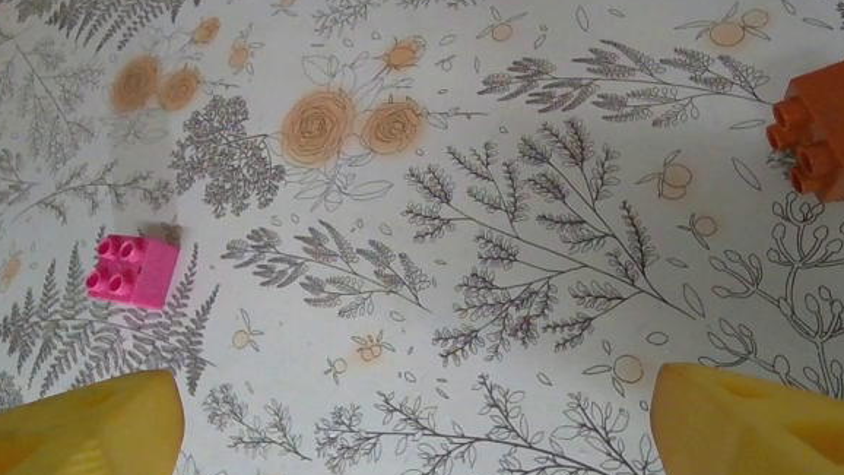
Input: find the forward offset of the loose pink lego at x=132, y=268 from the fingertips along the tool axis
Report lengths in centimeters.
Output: 16 cm.
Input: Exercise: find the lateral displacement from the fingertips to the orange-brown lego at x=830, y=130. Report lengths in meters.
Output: 0.12 m right.
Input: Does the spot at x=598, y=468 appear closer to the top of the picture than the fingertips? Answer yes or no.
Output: No.
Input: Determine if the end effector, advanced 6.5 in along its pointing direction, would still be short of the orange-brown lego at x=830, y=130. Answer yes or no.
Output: No.
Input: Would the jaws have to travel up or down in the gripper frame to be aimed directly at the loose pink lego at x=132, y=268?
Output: Down.
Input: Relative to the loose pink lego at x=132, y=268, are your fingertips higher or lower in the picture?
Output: Lower.
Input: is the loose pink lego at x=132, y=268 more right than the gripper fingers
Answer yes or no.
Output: No.
